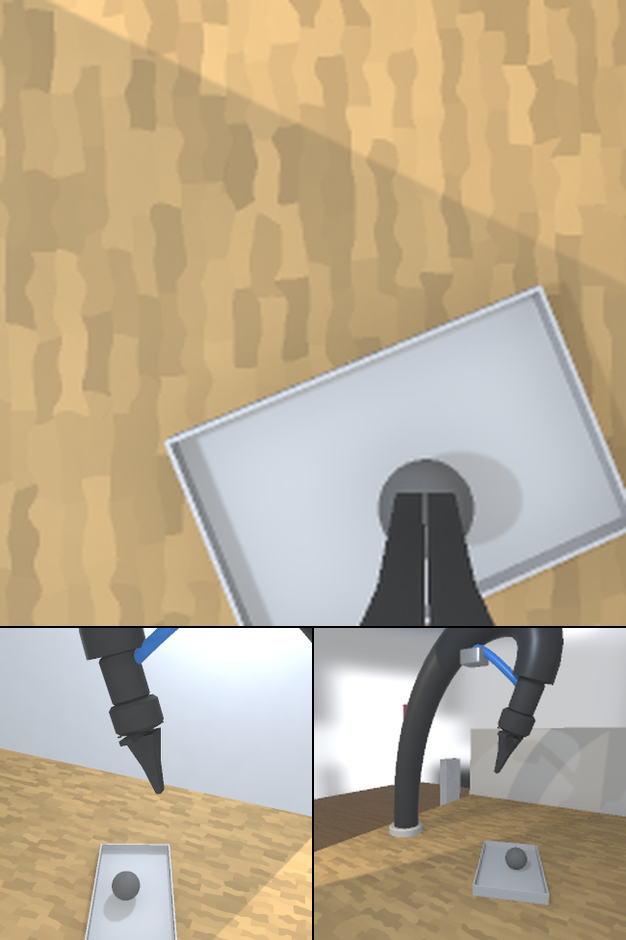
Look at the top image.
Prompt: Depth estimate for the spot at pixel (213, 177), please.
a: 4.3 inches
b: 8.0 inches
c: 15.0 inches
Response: c: 15.0 inches

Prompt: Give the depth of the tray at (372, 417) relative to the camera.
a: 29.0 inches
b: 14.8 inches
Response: b: 14.8 inches

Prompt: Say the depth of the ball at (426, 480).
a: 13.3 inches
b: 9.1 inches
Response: a: 13.3 inches

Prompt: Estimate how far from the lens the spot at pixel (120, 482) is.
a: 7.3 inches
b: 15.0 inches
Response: b: 15.0 inches

